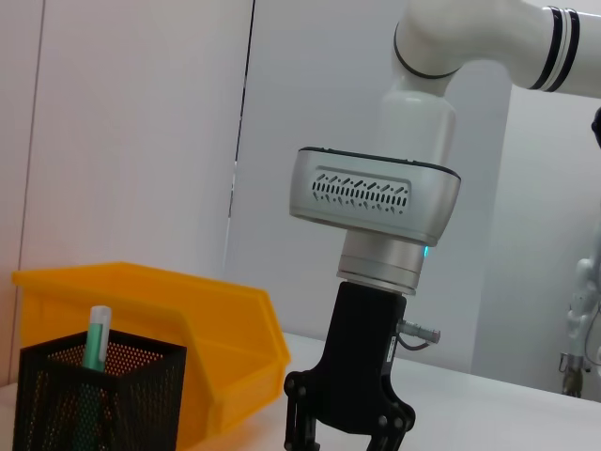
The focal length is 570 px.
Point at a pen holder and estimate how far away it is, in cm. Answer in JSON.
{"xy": [99, 400], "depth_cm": 31.7}
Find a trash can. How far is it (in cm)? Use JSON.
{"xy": [188, 337], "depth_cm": 42.9}
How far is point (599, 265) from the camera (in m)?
2.11
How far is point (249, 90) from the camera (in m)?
0.92
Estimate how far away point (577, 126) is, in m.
2.28
